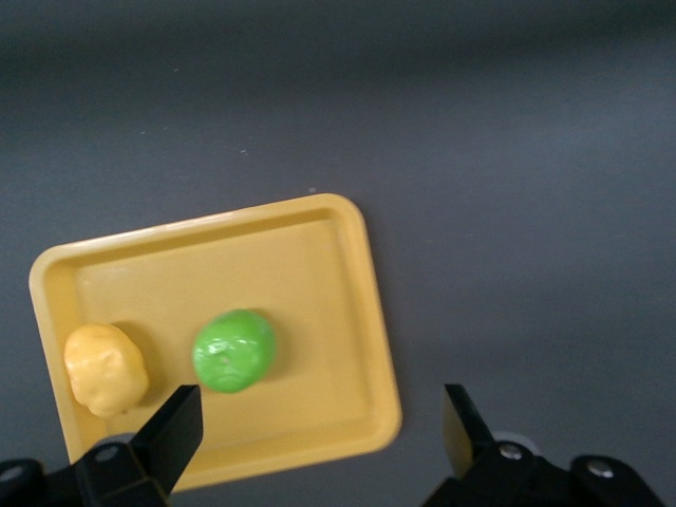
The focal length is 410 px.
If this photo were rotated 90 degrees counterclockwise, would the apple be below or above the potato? Above.
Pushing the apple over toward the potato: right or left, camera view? Left.
